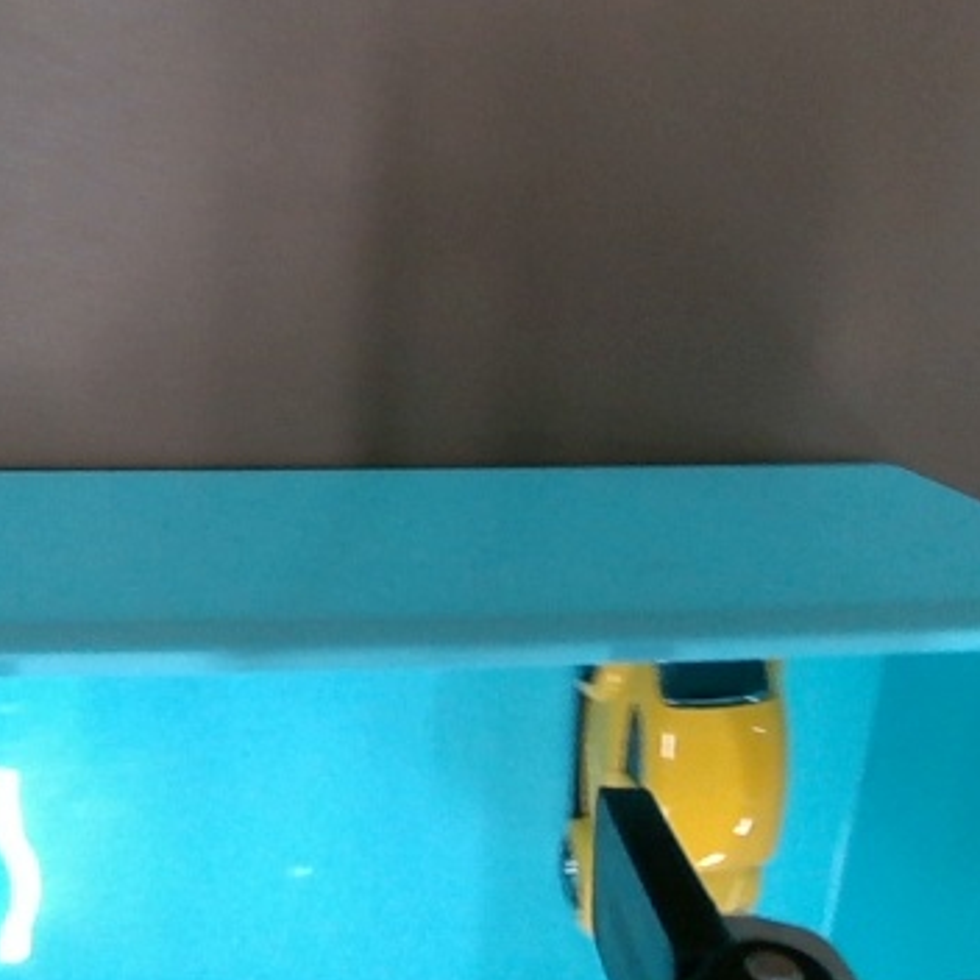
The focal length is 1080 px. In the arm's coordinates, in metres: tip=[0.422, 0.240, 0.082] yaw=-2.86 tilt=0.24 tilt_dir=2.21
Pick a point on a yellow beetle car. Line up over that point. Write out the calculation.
Yellow beetle car: at (689, 733)
Going straight down, the gripper lands at: (268, 540)
Offset right in the image ≈ 0.090 m
Offset up in the image ≈ -0.037 m
Image right, in the arm's axes = (cos(yaw), sin(yaw)) = (cos(-2.86), sin(-2.86)) = (-0.961, -0.278)
Image up, in the arm's axes = (-sin(yaw), cos(yaw)) = (0.278, -0.961)
Move = offset right × image right + offset up × image up = 0.090 × (-0.961, -0.278) + (-0.037) × (0.278, -0.961) = (-0.097, 0.011) m
Goal = tip + move = (0.422, 0.240) + (-0.097, 0.011) = (0.325, 0.251) m
Length of the move = √((-0.097)² + 0.011²) = 0.098 m
Lined up to begin with (within 0.02 m)? 0.098 ≥ 0.02, so no
